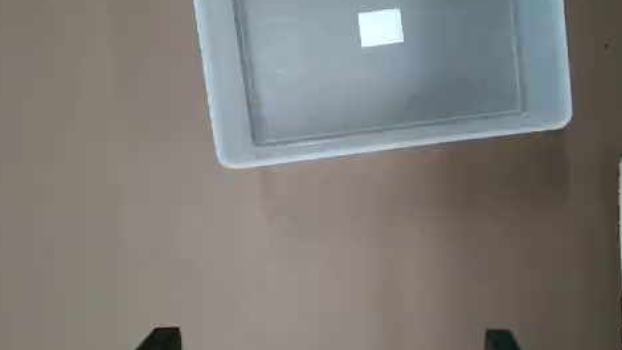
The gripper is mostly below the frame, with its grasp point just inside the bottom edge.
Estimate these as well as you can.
- Lateral offset direction of the small white label at <380, 27> relative to the TCP: left or right?
- right
- What's the along-axis gap between the gripper tips and the small white label at <380, 27>?
- approximately 420 mm
- Up-down offset from the TCP line to the small white label at <380, 27>, per the wrist camera?
- up: 153 mm
